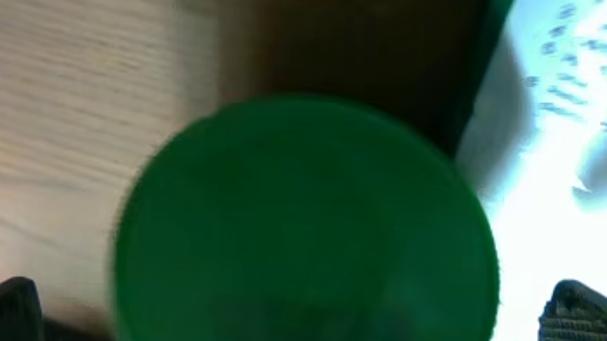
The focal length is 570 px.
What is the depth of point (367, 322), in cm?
8.6
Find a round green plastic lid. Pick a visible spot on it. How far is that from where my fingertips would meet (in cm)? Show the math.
Where the fingertips would meet: at (279, 310), depth ≈ 9.5 cm
Round green plastic lid: at (306, 263), depth ≈ 8.8 cm
Forward = object depth − fingertip depth = 8.8 − 9.5 = -0.7 cm
Right of the fingertips ≈ 0.4 cm
Down from the fingertips ≈ -1.0 cm
Straight-line distance = √(forward² + right² + down²) = √((-0.7)² + 0.4² + (-1.0)²) = 1.3 cm
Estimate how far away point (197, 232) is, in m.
0.090
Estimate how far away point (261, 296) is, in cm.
8.6
